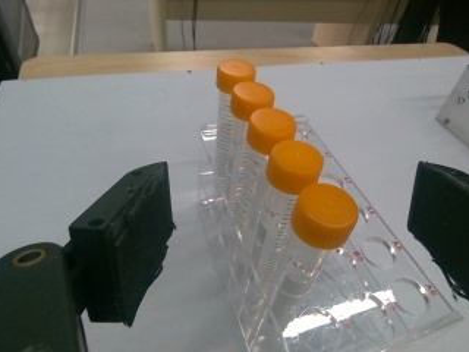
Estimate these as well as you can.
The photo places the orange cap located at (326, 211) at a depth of 103 millimeters.
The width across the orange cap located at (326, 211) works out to 19 millimeters.
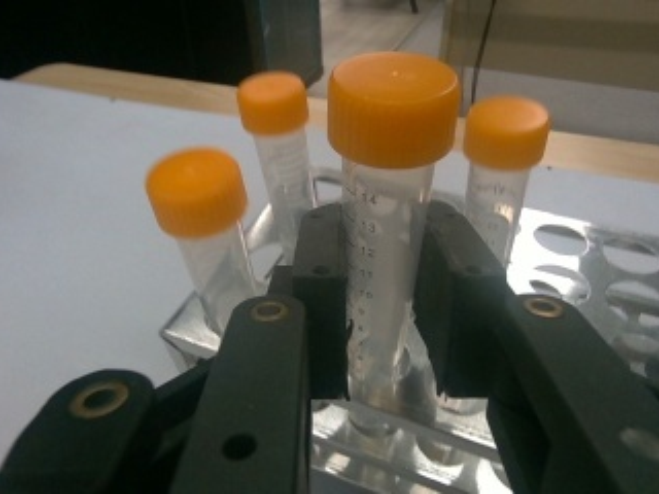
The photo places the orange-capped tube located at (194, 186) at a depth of 94 millimeters.
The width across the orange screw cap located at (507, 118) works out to 19 millimeters.
